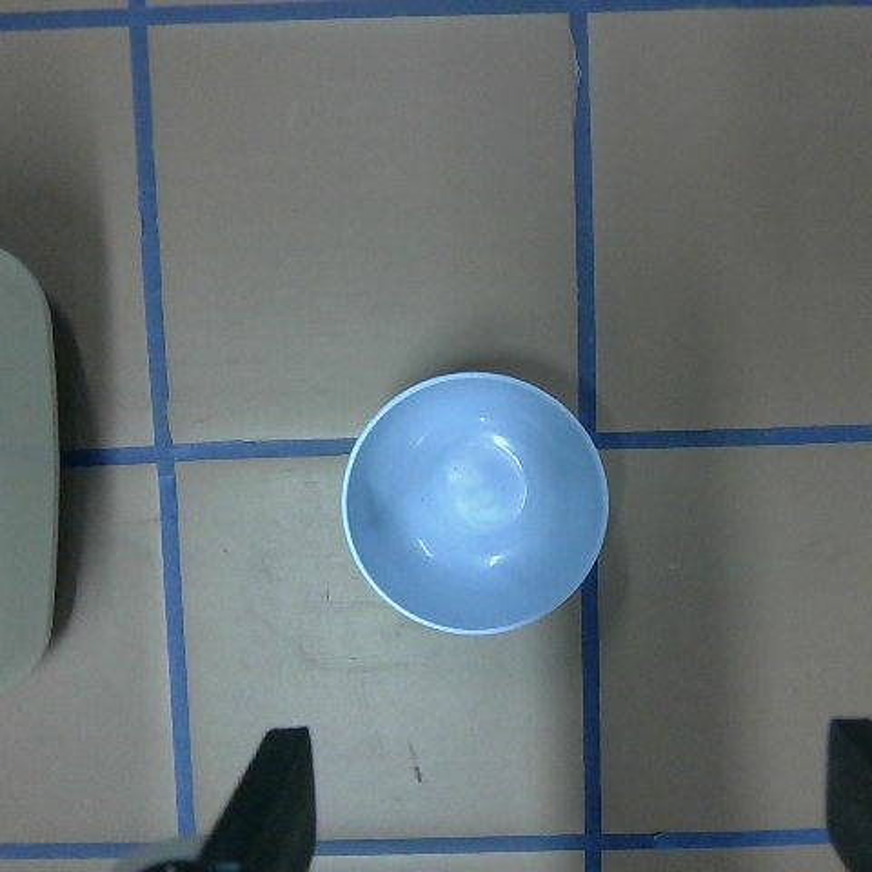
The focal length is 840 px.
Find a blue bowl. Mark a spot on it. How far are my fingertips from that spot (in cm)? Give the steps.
Where the fingertips would meet: pixel (564, 741), depth ≈ 16.0 cm
Blue bowl: pixel (476, 482), depth ≈ 48.0 cm
Forward = object depth − fingertip depth = 48.0 − 16.0 = 32.0 cm
Right of the fingertips ≈ -2.5 cm
Down from the fingertips ≈ -3.3 cm
Straight-line distance = √(forward² + right² + down²) = √(32.0² + (-2.5)² + (-3.3)²) = 32.3 cm
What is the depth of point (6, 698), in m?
0.490
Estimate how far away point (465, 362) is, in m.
0.478
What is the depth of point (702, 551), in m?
0.485
